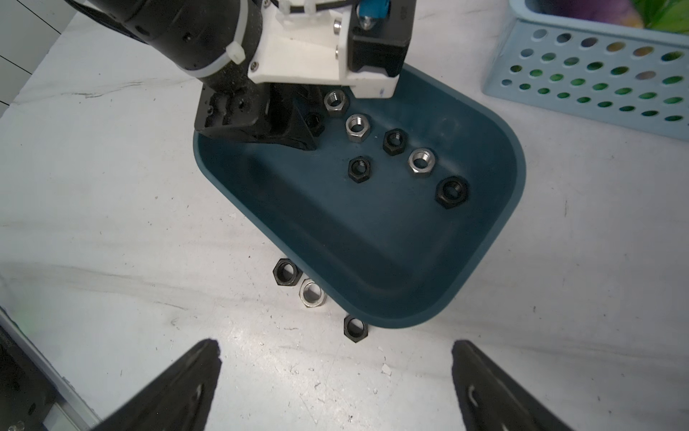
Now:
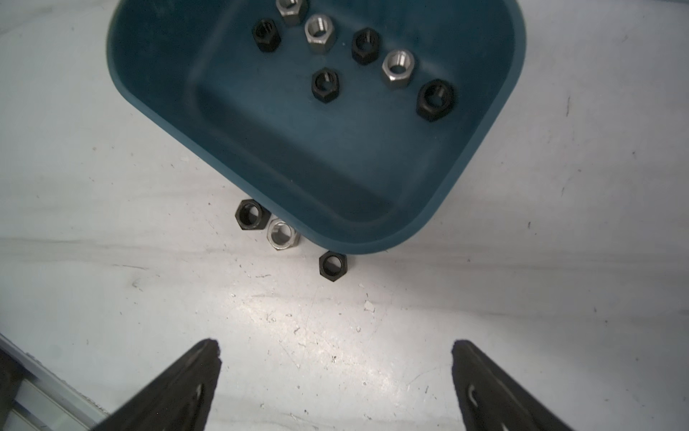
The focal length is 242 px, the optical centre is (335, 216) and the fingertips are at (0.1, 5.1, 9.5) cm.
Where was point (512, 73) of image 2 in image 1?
[517, 187]
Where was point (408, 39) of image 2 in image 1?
[430, 141]
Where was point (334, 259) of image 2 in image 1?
[357, 320]
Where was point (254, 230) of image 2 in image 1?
[288, 286]
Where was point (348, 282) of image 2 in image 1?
[368, 343]
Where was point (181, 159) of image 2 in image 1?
[229, 215]
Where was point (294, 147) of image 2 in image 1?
[328, 217]
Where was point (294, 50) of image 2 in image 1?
[334, 137]
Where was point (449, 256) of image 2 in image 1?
[461, 331]
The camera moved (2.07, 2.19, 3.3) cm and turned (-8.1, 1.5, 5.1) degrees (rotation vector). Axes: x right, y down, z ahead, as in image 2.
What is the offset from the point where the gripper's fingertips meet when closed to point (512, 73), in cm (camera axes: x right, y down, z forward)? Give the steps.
Match in image 1: (517, 187)
Lens distortion: small, but non-square pixels can throw off triangulation
Depth by eye ≈ 12.5 cm
Right of the camera ≈ 9.2 cm
Down from the camera ≈ -6.9 cm
Offset = (right, down, depth) - fingertips = (9.2, -6.9, 12.5) - (0.1, 5.1, 9.5) = (9.1, -12.0, 3.0) cm
Would the fingertips close on that exact spot? no
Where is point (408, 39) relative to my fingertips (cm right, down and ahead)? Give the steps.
Match in image 1: (430, 141)
Lens distortion: small, but non-square pixels can throw off triangulation
Depth by eye ≈ 19.3 cm
Right of the camera ≈ 5.9 cm
Down from the camera ≈ -13.2 cm
Offset = (right, down, depth) - fingertips = (5.9, -13.2, 19.3) - (0.1, 5.1, 9.5) = (5.8, -18.3, 9.8) cm
Would the fingertips close on that exact spot? no
